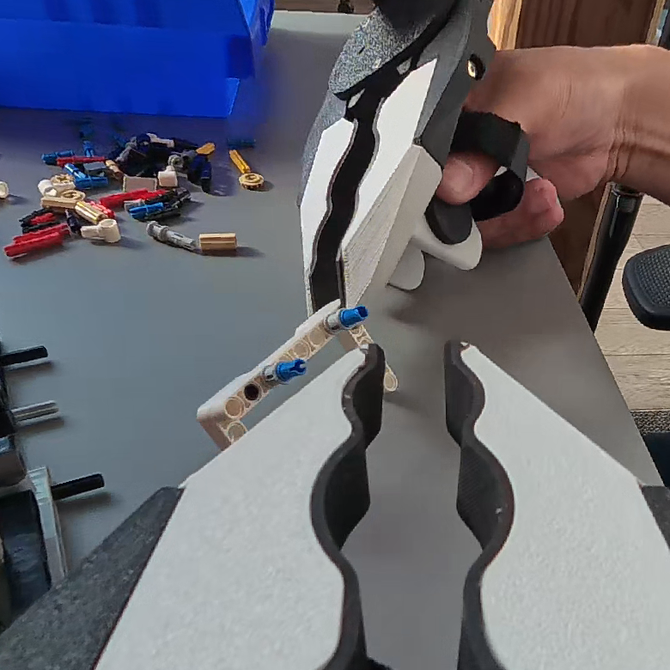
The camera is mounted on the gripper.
| the beam seen at (263, 386) depth from viewpoint | 21.9 cm |
| sensor-to-spot at pixel (255, 148) distance | 43.1 cm |
| the spot at pixel (329, 264) distance from viewpoint | 26.3 cm |
| extra camera distance the spot at pixel (40, 137) compared to the spot at pixel (350, 92) | 13.2 cm |
| more distant: the spot at pixel (254, 167) or the spot at pixel (526, 216) | the spot at pixel (254, 167) |
